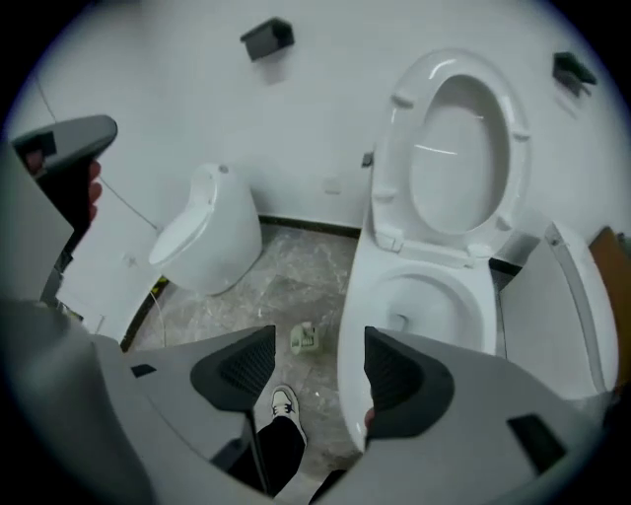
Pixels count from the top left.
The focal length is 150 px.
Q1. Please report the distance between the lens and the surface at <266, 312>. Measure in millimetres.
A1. approx. 719 millimeters

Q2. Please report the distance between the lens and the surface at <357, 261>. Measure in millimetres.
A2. approx. 362 millimeters

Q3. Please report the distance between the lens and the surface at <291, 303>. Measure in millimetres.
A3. approx. 734 millimeters

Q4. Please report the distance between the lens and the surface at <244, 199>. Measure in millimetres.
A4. approx. 717 millimeters

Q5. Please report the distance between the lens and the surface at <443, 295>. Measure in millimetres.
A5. approx. 353 millimeters

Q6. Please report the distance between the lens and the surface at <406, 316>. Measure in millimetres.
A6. approx. 455 millimeters

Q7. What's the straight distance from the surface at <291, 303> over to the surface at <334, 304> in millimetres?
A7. approx. 221 millimeters

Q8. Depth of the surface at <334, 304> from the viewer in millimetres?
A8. approx. 699 millimeters

